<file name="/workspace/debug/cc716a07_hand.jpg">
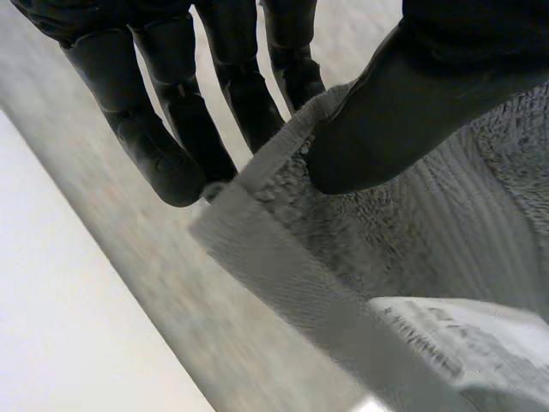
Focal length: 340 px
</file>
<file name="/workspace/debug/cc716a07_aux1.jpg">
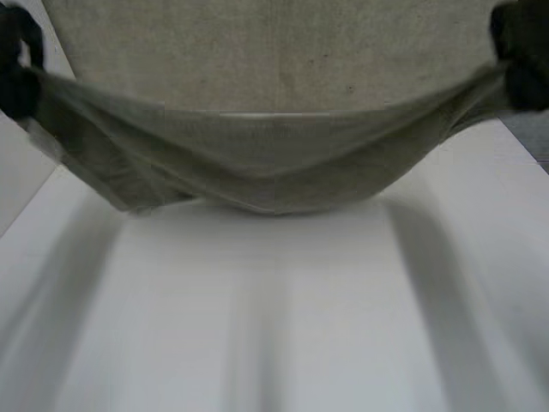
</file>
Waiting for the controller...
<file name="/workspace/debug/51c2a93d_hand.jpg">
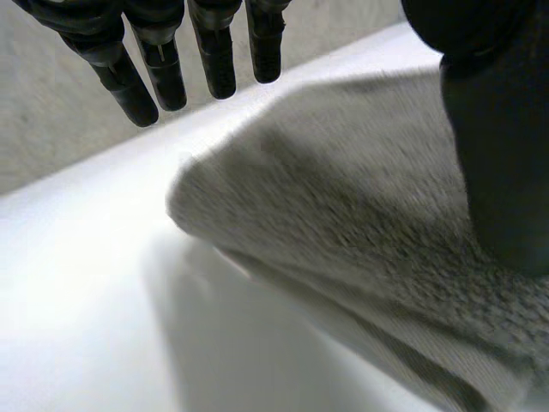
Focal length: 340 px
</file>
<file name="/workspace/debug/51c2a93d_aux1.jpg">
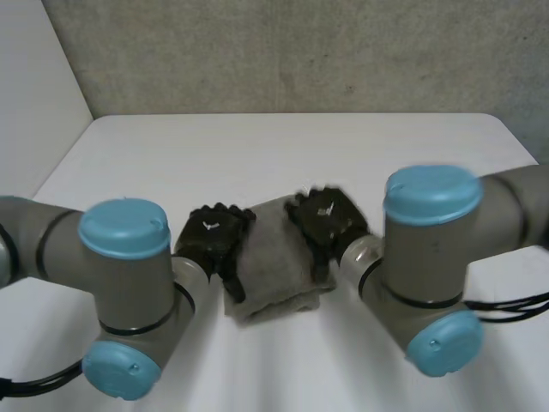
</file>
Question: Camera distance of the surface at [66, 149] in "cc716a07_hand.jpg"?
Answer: Looks like 0.701 meters.

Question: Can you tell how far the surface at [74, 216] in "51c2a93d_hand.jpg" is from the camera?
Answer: Somewhere near 0.395 meters.

